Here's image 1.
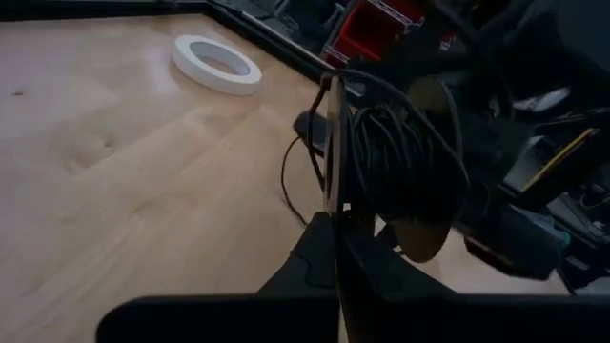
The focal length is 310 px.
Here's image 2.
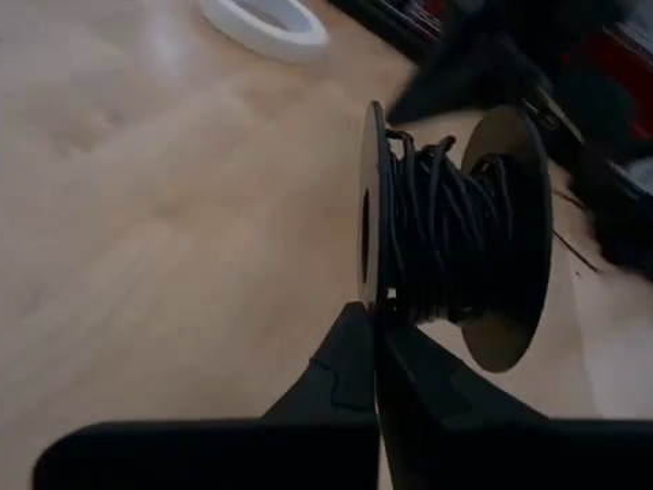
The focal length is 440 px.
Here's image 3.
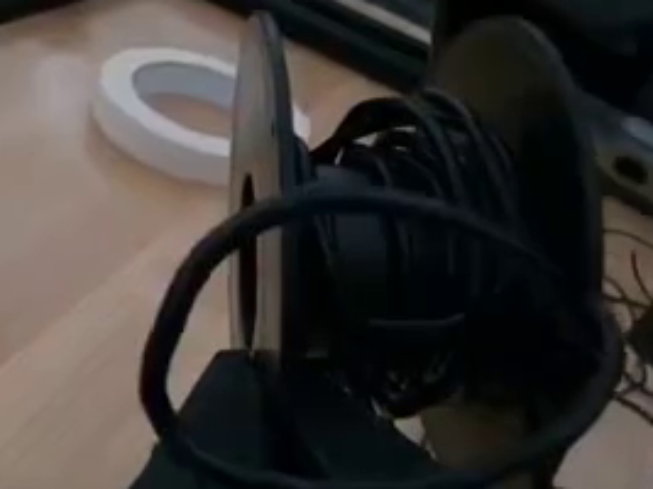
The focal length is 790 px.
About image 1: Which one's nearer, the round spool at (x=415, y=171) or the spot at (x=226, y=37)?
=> Should be the round spool at (x=415, y=171).
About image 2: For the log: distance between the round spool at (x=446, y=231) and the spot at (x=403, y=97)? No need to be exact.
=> About 199 millimeters apart.
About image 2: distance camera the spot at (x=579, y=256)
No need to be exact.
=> I'd say 392 millimeters.
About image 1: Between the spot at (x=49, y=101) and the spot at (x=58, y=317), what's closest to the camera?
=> Should be the spot at (x=58, y=317).
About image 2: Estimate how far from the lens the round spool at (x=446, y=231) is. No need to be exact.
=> Estimated at 105 millimeters.
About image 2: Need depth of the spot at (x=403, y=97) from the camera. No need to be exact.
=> Estimated at 280 millimeters.
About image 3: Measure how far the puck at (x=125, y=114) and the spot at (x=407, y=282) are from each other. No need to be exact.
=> Approximately 288 millimeters.
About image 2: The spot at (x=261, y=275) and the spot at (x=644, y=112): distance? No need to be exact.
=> approx 2036 millimeters
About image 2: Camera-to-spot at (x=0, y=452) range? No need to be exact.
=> Maybe 120 millimeters.
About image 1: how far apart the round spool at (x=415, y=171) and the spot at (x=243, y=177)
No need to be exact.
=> I'd say 192 millimeters.
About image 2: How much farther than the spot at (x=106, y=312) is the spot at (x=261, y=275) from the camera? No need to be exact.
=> Approximately 46 millimeters.
